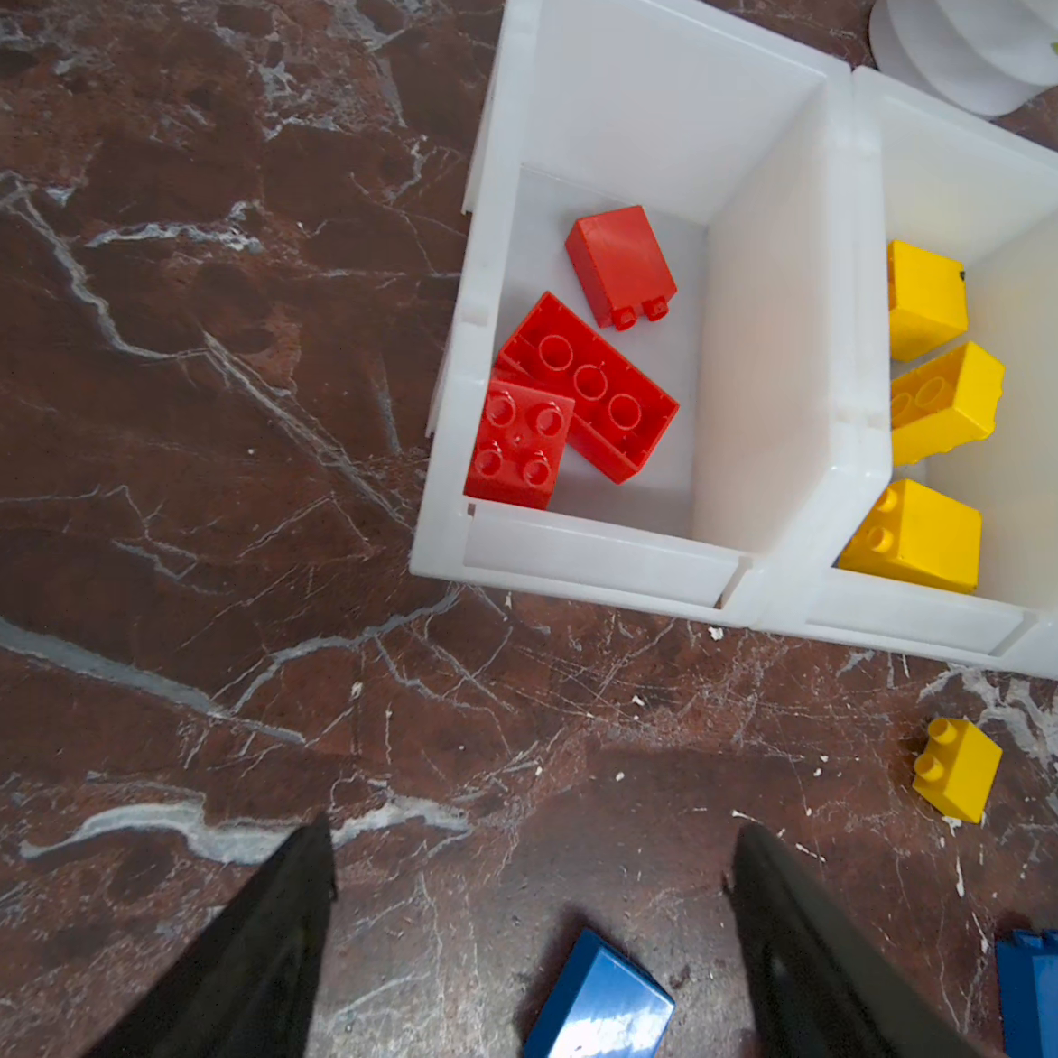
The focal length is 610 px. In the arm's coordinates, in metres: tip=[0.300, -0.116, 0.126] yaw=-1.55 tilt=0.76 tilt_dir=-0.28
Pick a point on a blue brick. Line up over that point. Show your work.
Blue brick: pixel (596, 1002)
Going straight down, the gripper lands at: (428, 766)
Offset right in the image ≈ 0.053 m
Offset up in the image ≈ -0.065 m
Image right, in the arm's axes = (cos(yaw), sin(yaw)) = (cos(-1.55), sin(-1.55)) = (0.021, -1.000)
Image up, in the arm's axes = (-sin(yaw), cos(yaw)) = (1.000, 0.021)
Move = offset right · image right + offset up · image up = 0.053 · (0.021, -1.000) + (-0.065) · (1.000, 0.021) = (-0.064, -0.054) m
Goal = tip + move = (0.300, -0.116) + (-0.064, -0.054) = (0.236, -0.170) m
Distance to move = √((-0.064)² + (-0.054)²) = 0.084 m
Already lined up (within 0.02 m)? 0.084 ≥ 0.02, so no
